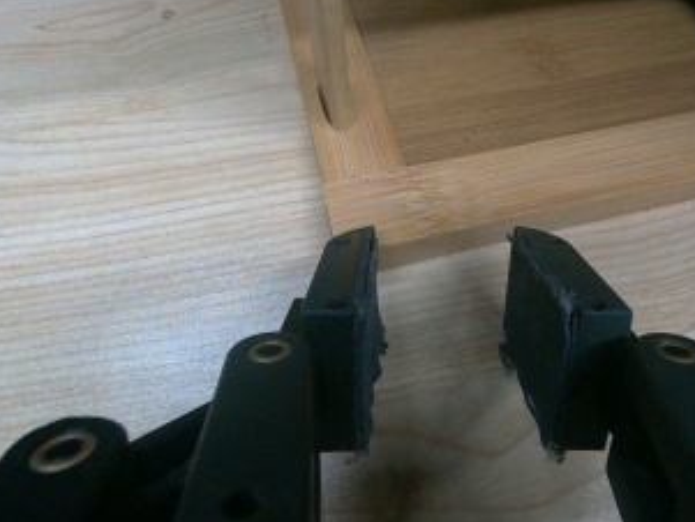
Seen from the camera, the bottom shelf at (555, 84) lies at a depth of 13.7 centimeters.
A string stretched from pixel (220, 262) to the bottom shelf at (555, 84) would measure 10.4 centimeters.
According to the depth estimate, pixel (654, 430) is 5.6 centimeters from the camera.
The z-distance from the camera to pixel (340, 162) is 12.1 centimeters.
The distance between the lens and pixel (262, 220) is 12.6 centimeters.
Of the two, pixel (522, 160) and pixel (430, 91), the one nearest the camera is pixel (522, 160).
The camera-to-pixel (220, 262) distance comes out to 12.2 centimeters.
